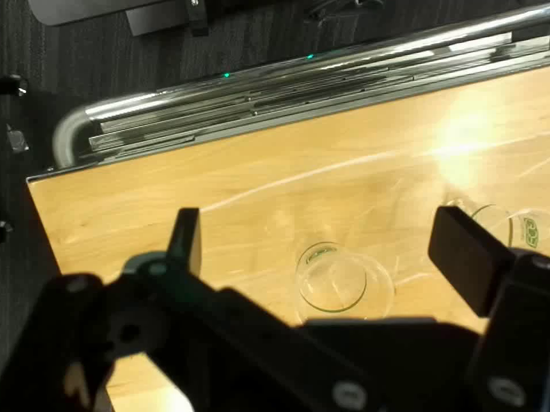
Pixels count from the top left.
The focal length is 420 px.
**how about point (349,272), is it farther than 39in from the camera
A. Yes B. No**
B. No

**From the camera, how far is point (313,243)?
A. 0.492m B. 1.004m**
A. 0.492m

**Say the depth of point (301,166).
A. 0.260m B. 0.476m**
B. 0.476m

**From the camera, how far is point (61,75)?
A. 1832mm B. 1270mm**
B. 1270mm

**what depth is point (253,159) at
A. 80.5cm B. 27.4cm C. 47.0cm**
C. 47.0cm

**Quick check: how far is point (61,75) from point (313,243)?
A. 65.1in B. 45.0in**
B. 45.0in

